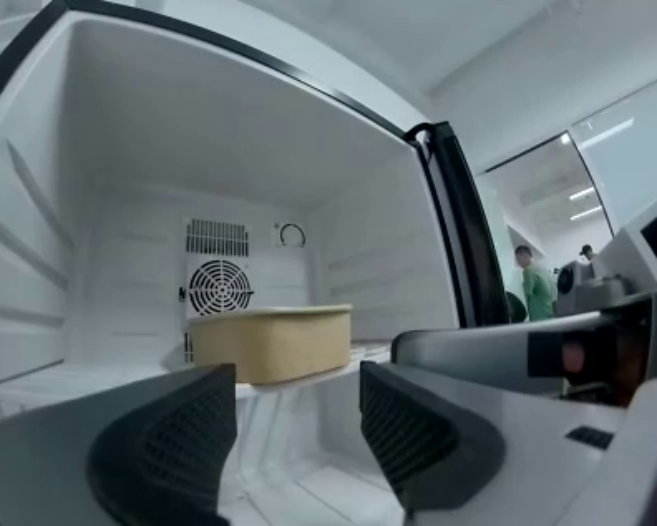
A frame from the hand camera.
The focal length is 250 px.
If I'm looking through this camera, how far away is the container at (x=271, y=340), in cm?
Estimated at 14.8 cm.
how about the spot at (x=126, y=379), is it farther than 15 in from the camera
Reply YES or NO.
NO
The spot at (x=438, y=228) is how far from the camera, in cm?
About 28.4 cm from the camera.
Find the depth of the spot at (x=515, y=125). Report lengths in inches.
75.1 in.
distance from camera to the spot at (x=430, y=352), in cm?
Around 11.9 cm.
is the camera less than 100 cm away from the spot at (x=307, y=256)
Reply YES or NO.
YES
